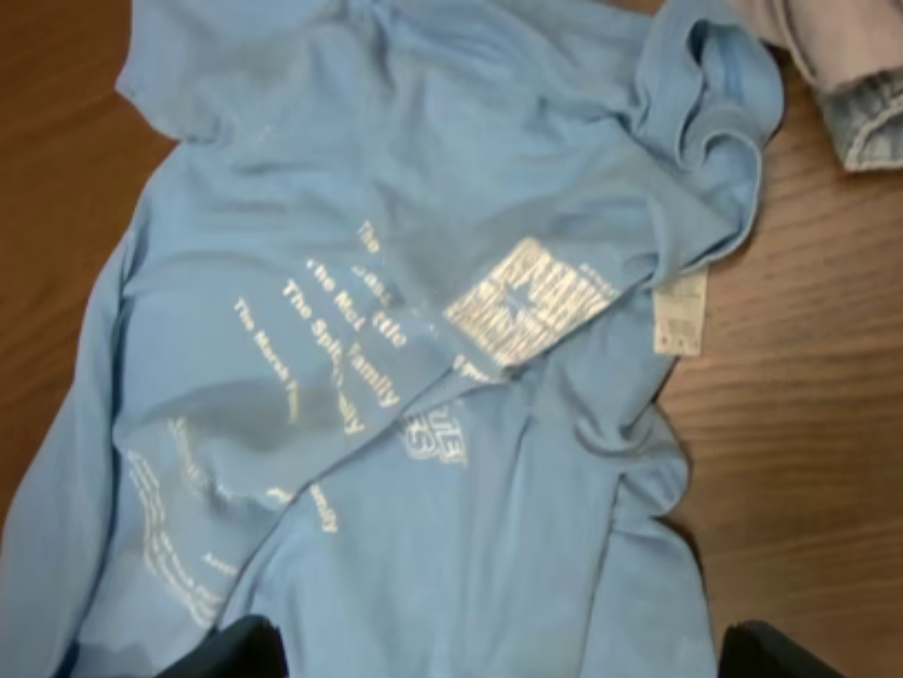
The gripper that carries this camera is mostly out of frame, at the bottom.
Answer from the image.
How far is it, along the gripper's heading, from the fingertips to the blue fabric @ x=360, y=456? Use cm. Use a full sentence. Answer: The fingertips would draw level with the blue fabric @ x=360, y=456 after a forward move of 25.1 centimetres.
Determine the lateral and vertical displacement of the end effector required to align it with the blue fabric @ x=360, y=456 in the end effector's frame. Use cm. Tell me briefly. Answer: Move 7.3 centimetres to the left and 11.1 centimetres down.
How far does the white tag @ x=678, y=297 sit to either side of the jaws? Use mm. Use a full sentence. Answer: Relative to the jaws, the side-to-side position of the white tag @ x=678, y=297 is 76 millimetres to the right.
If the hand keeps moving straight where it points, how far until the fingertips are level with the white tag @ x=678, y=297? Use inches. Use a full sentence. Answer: The approach-axis offset between the TCP and the white tag @ x=678, y=297 is 9.0 inches.
